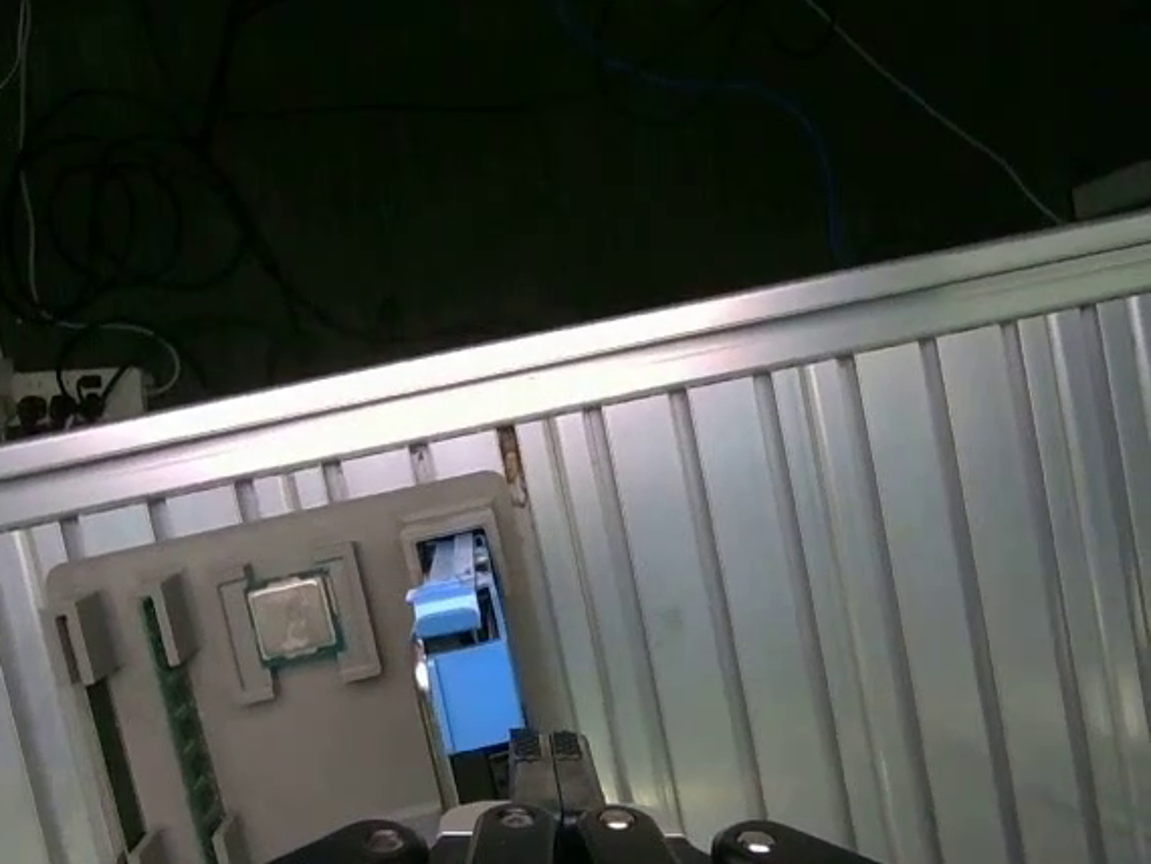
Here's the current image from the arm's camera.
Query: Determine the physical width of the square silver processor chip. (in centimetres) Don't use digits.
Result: Three centimetres
